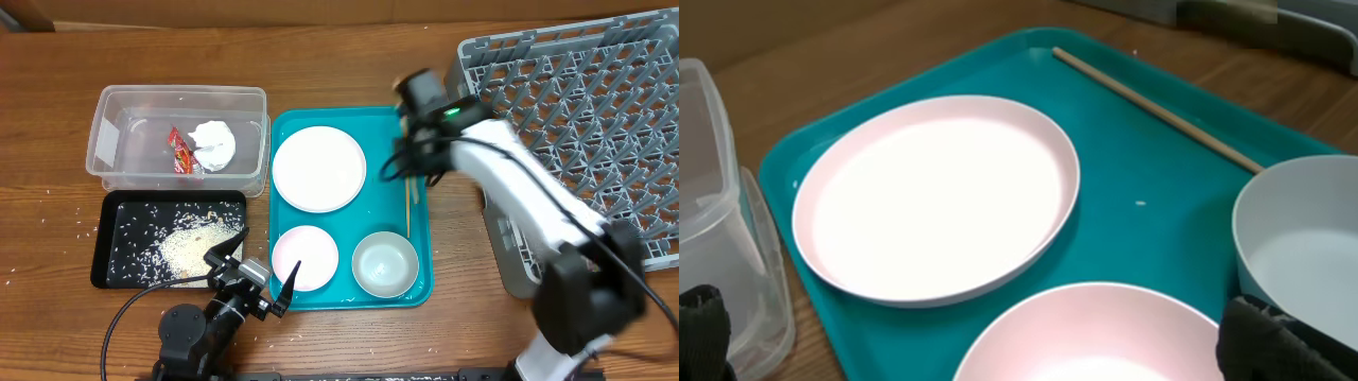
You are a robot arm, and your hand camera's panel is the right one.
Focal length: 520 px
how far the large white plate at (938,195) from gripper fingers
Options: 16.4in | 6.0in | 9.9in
9.9in
